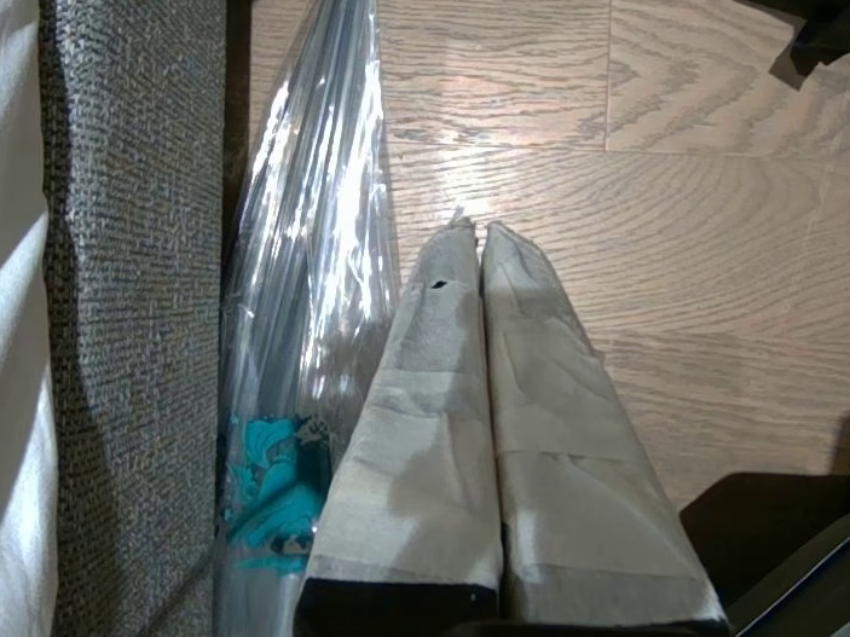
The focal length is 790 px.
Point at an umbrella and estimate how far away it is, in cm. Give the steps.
Location: (312, 261)
Edges: (236, 240), (393, 274)
Apparent size = √((393 − 236)² + (274 − 240)²) = 161 px
Real size ≈ 11.1 cm
Distance from the camera = focal length × real size ÷ apparent size = 790 × 11.1 ÷ 161 = 54.5 cm
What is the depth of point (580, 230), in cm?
58.5
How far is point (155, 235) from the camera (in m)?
0.346
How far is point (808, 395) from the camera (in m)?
0.582
